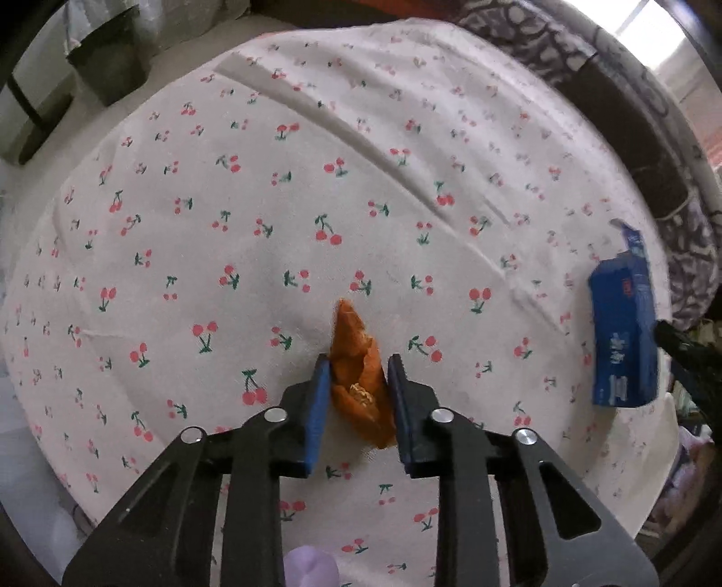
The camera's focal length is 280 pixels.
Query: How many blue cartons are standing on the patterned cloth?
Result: Just one
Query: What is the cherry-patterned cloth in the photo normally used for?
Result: It is normally used to cover and protect a table.
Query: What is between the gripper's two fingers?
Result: A piece of orange peel
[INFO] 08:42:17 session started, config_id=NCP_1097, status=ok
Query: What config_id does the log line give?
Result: The config_id is NCP_1097.
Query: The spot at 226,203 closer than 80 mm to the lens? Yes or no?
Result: No.
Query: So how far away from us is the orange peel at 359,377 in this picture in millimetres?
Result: 105 mm.
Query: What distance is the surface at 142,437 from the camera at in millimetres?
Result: 95 mm.
